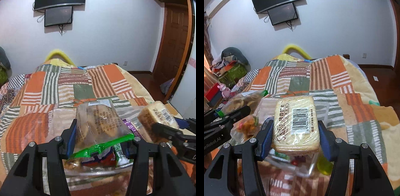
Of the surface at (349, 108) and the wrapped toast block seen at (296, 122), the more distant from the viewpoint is the surface at (349, 108).
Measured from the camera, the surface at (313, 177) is 14 centimetres away.
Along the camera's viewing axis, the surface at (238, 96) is 14 centimetres out.
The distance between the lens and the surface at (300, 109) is 11 centimetres.
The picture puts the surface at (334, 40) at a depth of 120 centimetres.
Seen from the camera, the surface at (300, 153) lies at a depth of 9 centimetres.
